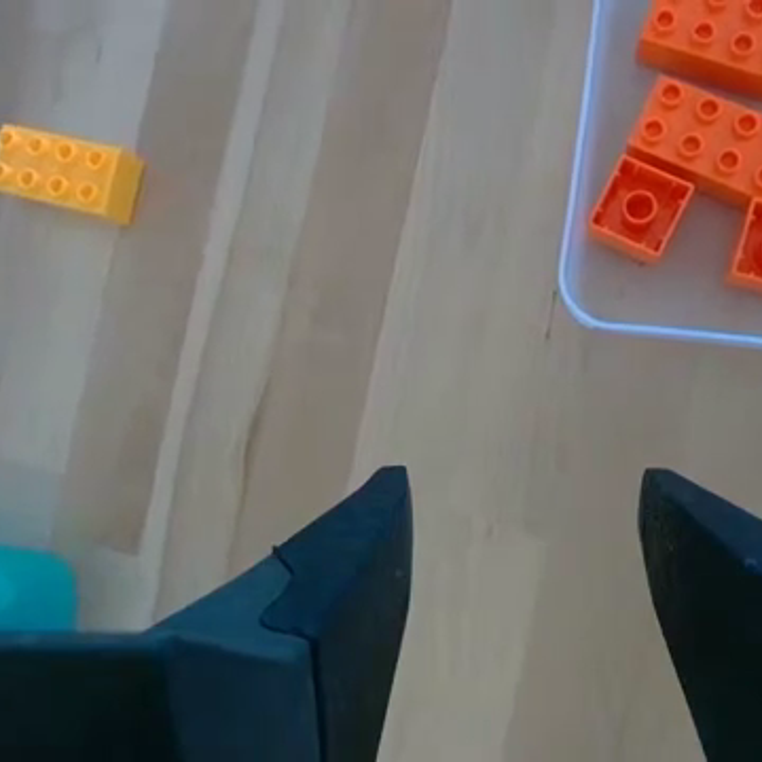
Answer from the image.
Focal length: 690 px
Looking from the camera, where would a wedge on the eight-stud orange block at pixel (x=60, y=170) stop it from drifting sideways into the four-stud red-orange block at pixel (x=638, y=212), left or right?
right

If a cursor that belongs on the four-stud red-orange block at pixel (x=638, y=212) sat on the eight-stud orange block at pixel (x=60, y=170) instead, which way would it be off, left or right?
left

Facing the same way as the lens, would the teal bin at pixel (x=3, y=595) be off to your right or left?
left

